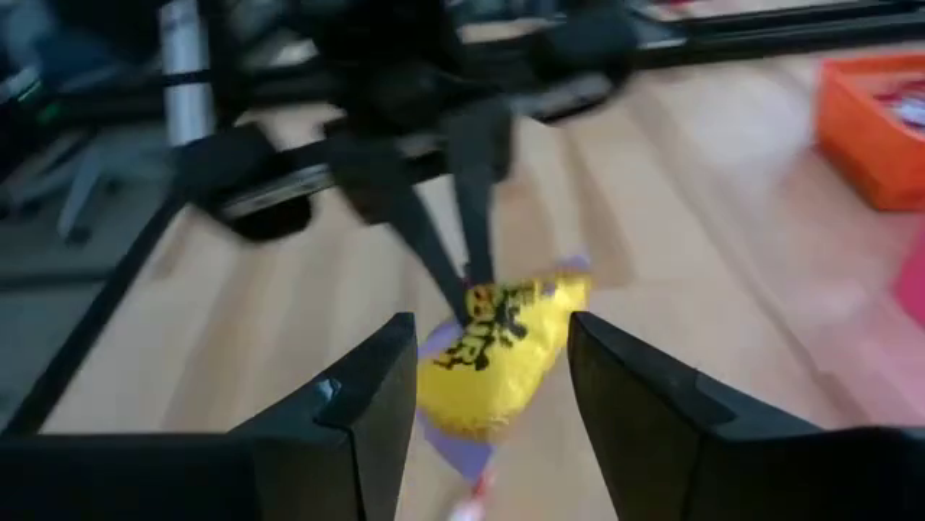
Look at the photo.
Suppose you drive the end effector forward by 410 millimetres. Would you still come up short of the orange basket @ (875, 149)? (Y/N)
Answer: N
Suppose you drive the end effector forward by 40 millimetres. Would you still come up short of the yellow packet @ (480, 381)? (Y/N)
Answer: N
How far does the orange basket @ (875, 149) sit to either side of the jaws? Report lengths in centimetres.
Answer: 23.9 centimetres to the right
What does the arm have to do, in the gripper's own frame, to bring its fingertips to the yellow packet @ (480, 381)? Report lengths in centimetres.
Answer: 0.5 centimetres to the left, then 2.9 centimetres down, then 2.3 centimetres forward
